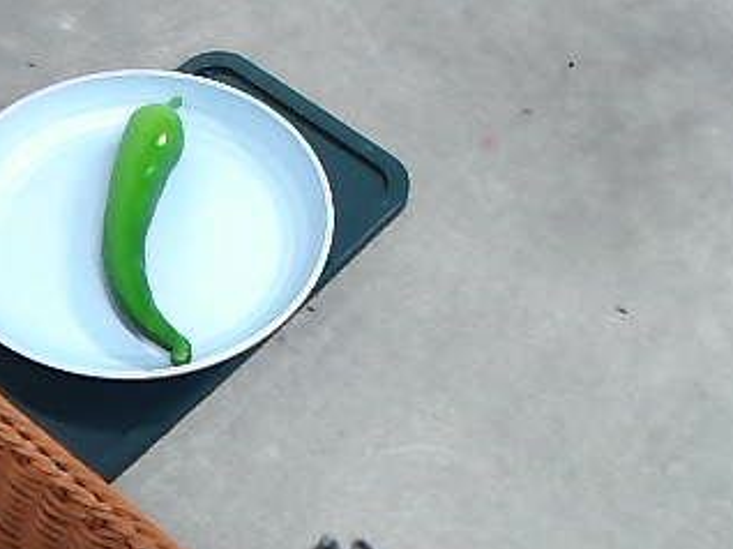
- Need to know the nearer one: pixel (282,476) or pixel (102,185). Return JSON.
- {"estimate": "pixel (282,476)"}
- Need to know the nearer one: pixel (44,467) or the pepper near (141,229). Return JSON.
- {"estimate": "pixel (44,467)"}
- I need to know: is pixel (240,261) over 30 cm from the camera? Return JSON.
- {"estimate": true}
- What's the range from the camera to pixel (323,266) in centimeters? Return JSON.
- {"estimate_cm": 55.8}
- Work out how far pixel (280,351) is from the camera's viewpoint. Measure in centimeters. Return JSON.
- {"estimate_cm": 53.0}
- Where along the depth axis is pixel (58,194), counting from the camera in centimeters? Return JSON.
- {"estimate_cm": 57.4}
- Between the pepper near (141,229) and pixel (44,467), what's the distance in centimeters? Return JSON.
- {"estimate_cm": 17.0}
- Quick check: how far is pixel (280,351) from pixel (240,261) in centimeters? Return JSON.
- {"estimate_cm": 5.8}
